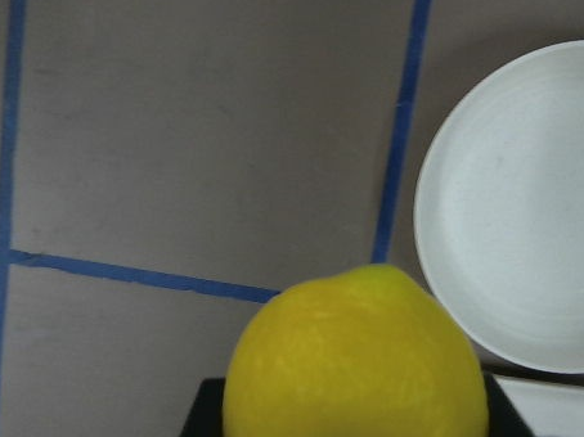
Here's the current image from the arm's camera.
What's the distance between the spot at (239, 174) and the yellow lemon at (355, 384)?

25.0 centimetres.

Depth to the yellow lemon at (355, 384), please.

13.6 centimetres.

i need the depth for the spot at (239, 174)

37.3 centimetres.

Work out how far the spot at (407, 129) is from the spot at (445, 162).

3.1 centimetres.

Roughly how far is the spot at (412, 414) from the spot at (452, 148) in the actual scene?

24.6 centimetres.

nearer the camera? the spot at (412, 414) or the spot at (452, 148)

The spot at (412, 414).

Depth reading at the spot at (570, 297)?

38.0 centimetres.

